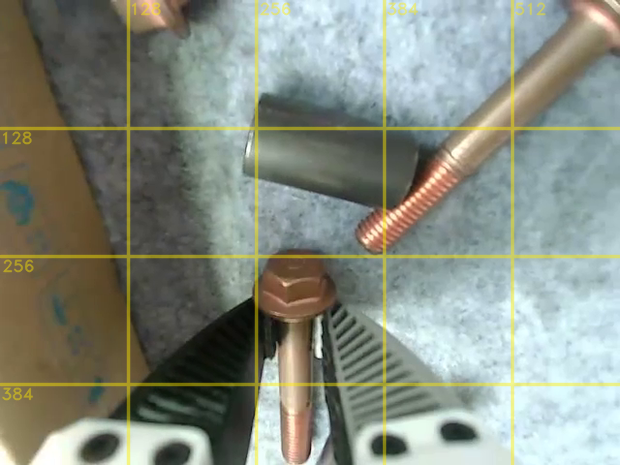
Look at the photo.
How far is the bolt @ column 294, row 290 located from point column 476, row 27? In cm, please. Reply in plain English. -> Best guess: 7 centimeters.
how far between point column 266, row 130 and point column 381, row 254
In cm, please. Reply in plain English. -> It's about 5 centimeters.
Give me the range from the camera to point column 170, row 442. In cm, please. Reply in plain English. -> The camera is 7 centimeters from point column 170, row 442.
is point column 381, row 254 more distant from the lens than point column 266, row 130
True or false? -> true
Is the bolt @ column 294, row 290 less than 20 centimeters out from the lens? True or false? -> true
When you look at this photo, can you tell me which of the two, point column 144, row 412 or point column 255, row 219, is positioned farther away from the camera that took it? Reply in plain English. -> Point column 255, row 219.
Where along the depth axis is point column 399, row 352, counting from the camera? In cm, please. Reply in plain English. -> I'd say 10 centimeters.
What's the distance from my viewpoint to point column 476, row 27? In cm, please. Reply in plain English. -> It's roughly 9 centimeters from the lens.
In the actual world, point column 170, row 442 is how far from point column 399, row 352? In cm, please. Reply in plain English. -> Looks like 5 centimeters.
